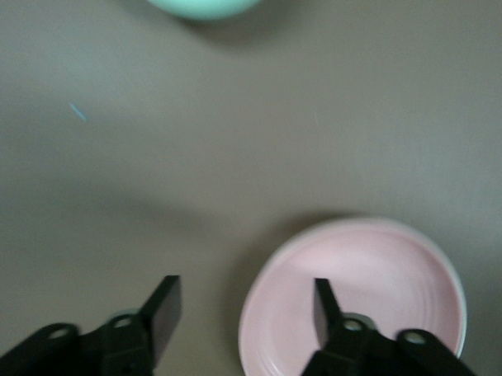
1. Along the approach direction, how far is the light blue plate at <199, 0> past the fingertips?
10 cm
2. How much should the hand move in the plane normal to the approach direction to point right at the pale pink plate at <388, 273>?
right by 12 cm, then down by 3 cm
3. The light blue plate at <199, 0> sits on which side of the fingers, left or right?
left
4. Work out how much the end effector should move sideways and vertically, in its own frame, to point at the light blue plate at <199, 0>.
left by 4 cm, then up by 20 cm
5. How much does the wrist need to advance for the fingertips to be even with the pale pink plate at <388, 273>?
11 cm
